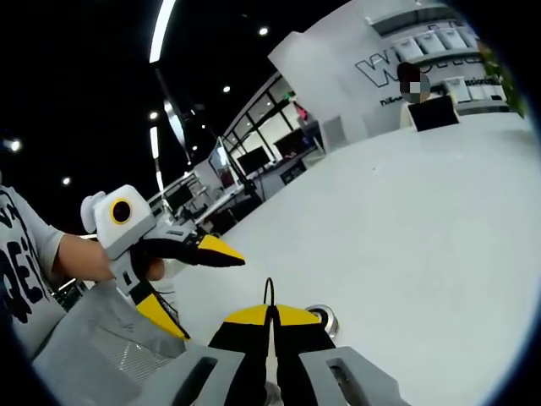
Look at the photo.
**Question:** What's the camera's distance to the wheel located at (323, 317)? (in mm)
**Answer:** Looks like 140 mm.

**Question:** I'd like to know which is nearer the camera: the spot at pixel (412, 290) or the spot at pixel (158, 178).
**Answer:** The spot at pixel (412, 290) is closest.

**Question:** Where along the depth axis is the spot at pixel (385, 152), counting from the camera? (in mm)
**Answer:** Close to 490 mm.

**Question:** What's the camera-distance offset of the spot at pixel (156, 182) beyond the spot at pixel (328, 314)? (in mm)
**Answer:** The spot at pixel (156, 182) sits 3855 mm further back.

**Question:** Please tell me the depth of the spot at pixel (215, 262) as seen from the camera. (in mm)
**Answer:** Maybe 161 mm.

**Question:** Estimate how far the spot at pixel (385, 152) lies from the wheel located at (323, 317) in the physical scene. (in mm)
**Answer:** Around 575 mm.

**Question:** need distance the spot at pixel (328, 314) to the spot at pixel (412, 290)
(in mm)
**Answer:** Around 88 mm, point to point.

